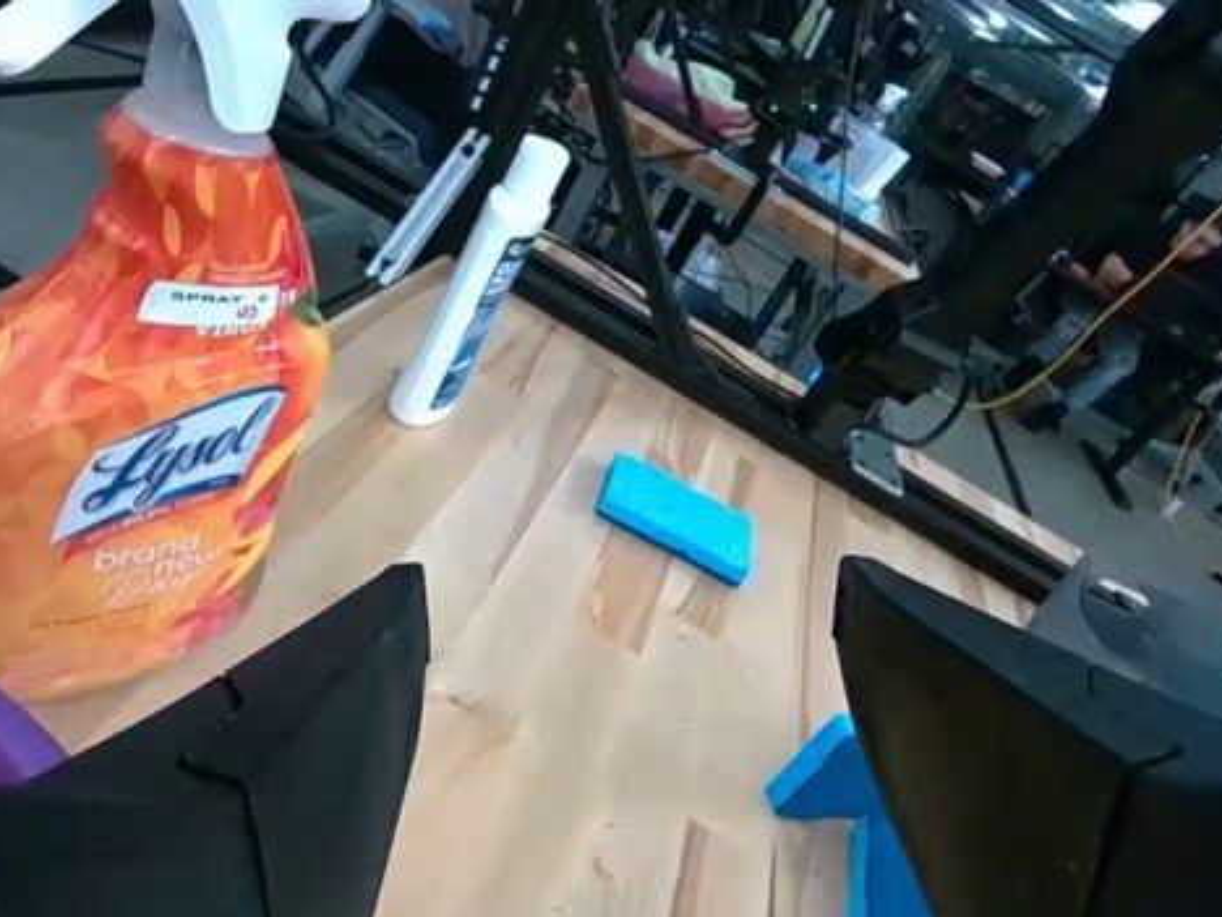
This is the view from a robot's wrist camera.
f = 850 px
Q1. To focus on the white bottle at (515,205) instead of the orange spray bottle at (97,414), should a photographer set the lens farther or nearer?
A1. farther

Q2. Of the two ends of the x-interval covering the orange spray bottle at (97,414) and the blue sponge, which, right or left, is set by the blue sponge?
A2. right

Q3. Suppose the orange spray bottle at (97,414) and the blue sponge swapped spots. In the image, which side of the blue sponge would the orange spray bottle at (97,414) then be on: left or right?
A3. right

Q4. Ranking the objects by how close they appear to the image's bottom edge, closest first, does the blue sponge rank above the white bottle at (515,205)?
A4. yes

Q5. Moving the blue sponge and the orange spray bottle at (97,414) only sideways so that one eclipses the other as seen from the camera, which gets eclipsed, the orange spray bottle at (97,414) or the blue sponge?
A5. the blue sponge

